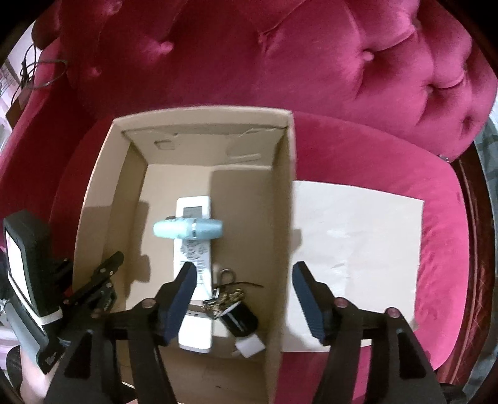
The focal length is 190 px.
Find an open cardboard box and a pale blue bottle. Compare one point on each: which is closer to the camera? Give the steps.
Open cardboard box: at (93, 199), depth ≈ 16.4 cm
Pale blue bottle: at (187, 228), depth ≈ 20.8 cm
Compare the depths: 16.4 < 20.8
Closer to the camera: open cardboard box
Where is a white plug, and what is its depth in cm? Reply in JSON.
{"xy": [249, 345], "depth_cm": 19.0}
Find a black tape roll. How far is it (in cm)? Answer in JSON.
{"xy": [241, 320], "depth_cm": 19.5}
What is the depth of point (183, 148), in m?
0.240
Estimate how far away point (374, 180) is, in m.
0.270
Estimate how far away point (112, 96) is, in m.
0.295
